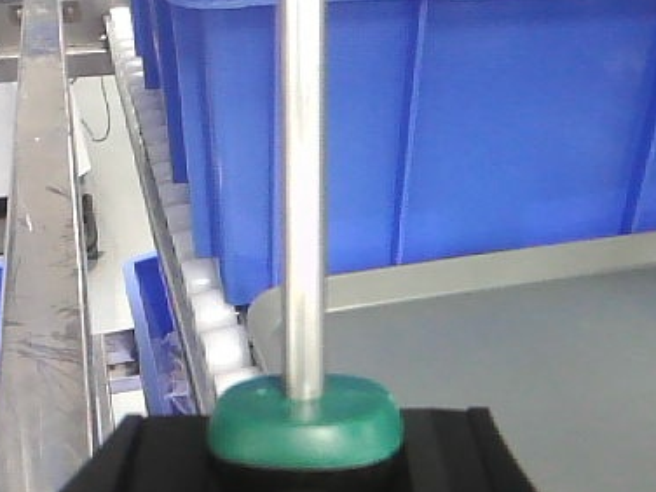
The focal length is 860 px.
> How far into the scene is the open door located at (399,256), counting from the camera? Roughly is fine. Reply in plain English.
There isn't an open door in this view.
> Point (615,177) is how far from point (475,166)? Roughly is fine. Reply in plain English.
Approximately 84 millimeters.
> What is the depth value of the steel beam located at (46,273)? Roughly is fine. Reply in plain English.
Somewhere near 423 millimeters.
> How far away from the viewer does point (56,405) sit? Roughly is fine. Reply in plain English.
It's 334 millimeters away.
